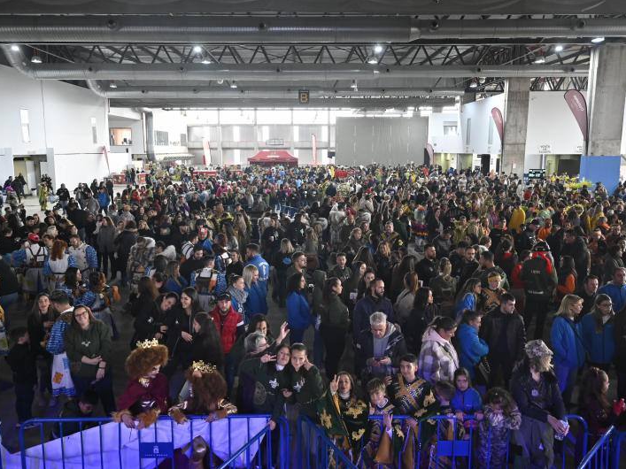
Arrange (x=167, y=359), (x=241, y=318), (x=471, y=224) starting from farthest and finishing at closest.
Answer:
1. (x=471, y=224)
2. (x=241, y=318)
3. (x=167, y=359)

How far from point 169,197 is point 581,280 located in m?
12.3

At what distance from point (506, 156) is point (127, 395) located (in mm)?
26148

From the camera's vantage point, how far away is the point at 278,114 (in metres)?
59.4

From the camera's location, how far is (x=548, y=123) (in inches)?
1066

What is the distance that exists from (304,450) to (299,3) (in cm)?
950

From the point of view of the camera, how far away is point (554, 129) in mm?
27143

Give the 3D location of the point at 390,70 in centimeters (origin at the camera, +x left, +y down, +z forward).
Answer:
(-313, -660, 2126)

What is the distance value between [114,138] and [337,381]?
4690 centimetres

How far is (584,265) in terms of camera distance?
811 centimetres

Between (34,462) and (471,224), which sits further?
(471,224)

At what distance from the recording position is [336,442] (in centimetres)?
401

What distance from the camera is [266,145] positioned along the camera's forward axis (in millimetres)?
58946

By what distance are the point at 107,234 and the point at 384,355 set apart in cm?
722

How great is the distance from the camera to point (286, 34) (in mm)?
12631

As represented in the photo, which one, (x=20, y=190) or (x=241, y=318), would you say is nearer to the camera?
(x=241, y=318)

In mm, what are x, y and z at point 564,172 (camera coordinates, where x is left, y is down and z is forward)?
(-15265, -3790, 32203)

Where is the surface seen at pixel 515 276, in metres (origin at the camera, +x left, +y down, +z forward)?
(-2.88, 0.60, 7.54)

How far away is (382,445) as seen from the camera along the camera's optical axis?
3.97m

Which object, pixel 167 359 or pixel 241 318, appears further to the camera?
pixel 241 318

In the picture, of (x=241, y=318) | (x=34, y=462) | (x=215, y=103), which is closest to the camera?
(x=34, y=462)

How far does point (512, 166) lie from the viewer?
27.0 m

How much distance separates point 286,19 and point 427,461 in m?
11.0
